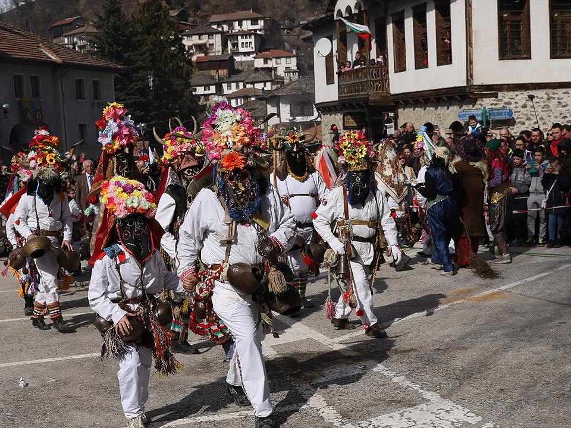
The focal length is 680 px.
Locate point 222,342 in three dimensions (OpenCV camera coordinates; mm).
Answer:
(-545, 1109, 5843)

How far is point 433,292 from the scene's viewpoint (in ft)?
32.4

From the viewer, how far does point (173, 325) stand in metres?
7.80

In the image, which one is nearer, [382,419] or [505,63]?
[382,419]

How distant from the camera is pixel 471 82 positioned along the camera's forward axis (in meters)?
21.6

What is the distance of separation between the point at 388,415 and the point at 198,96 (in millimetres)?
59803

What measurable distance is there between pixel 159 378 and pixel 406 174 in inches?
312

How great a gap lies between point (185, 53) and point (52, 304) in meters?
56.8

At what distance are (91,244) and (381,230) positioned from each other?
3632mm

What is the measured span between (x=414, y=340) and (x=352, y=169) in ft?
6.86

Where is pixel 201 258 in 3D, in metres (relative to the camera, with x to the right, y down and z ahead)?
(-0.73, 0.39, 5.84)

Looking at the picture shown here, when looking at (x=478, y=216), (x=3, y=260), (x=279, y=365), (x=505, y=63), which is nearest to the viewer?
(x=279, y=365)

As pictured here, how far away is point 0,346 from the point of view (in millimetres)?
8299

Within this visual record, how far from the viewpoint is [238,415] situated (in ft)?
18.5

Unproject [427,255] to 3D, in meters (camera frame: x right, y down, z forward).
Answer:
(2.68, 0.79, 12.81)

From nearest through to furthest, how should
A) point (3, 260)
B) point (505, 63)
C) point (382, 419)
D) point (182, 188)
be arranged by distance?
point (382, 419) < point (182, 188) < point (3, 260) < point (505, 63)

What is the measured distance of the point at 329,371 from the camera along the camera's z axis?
6619 mm

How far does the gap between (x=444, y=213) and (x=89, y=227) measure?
255 inches

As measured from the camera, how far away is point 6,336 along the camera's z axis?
8.81 m

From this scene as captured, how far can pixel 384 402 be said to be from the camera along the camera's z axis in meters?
5.68

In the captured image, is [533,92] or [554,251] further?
[533,92]

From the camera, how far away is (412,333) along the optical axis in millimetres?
7794

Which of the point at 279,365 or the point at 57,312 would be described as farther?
the point at 57,312
